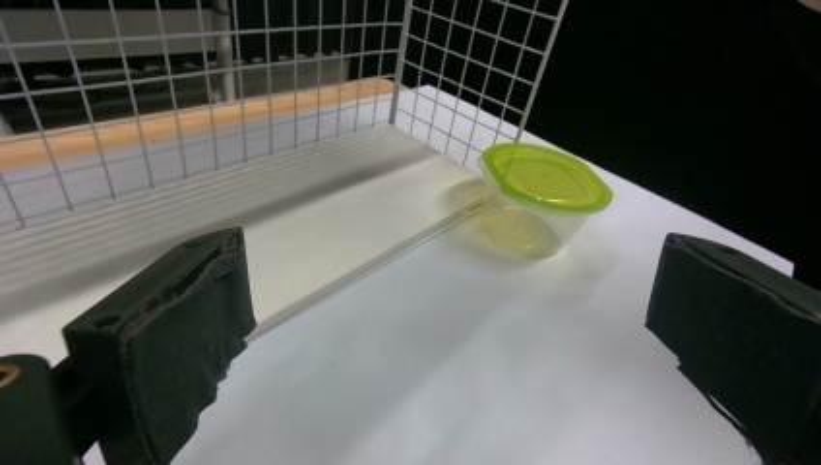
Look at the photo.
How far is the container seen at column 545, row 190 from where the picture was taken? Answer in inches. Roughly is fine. About 13 inches.
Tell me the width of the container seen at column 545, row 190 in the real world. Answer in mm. About 96 millimetres.
